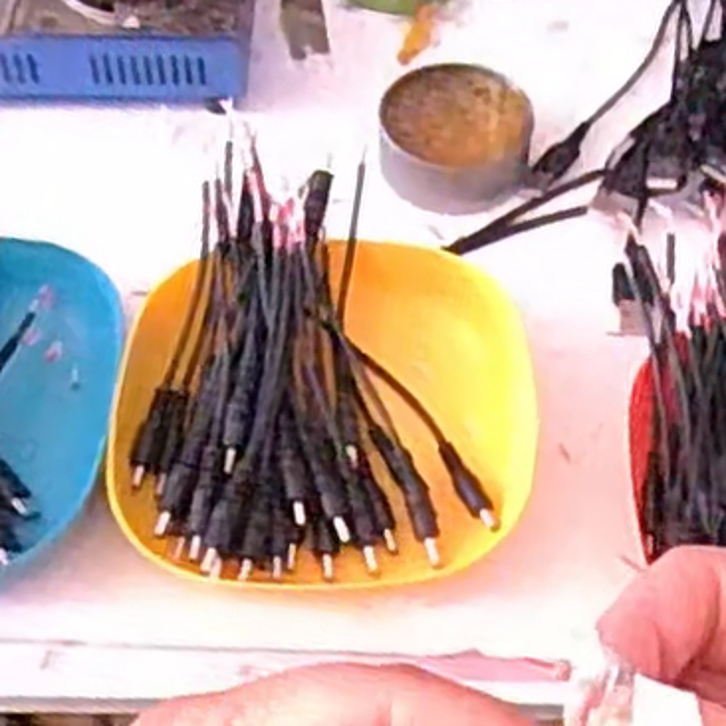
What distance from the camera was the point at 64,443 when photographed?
470mm

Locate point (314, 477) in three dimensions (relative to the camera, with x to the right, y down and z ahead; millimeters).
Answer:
(-16, 37, 442)

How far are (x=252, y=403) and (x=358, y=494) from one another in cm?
4.7

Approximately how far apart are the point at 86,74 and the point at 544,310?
0.712 ft

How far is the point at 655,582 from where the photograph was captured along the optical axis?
0.786ft

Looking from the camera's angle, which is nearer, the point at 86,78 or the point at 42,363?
the point at 42,363

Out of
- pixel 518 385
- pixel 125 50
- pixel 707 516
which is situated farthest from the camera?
pixel 125 50

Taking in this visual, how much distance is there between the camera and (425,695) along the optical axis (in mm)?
236

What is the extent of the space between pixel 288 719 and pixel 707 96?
0.39m

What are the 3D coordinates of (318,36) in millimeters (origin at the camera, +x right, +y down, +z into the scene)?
(-21, -151, 599)

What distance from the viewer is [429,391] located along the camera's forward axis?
0.47 meters

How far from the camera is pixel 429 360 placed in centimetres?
47.2

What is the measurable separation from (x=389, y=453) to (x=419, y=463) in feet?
0.04

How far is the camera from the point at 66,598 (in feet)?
1.41

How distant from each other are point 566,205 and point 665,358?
0.344ft

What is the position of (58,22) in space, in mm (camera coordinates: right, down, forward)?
(-125, -140, 541)

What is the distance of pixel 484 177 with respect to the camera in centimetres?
54.0

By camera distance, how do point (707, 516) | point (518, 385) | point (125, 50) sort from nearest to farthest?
point (707, 516) → point (518, 385) → point (125, 50)

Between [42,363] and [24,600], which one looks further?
[42,363]

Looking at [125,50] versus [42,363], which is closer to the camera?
[42,363]

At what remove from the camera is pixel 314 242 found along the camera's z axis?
0.49 metres

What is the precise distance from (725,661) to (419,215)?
311 millimetres

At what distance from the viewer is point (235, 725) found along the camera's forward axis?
0.787ft
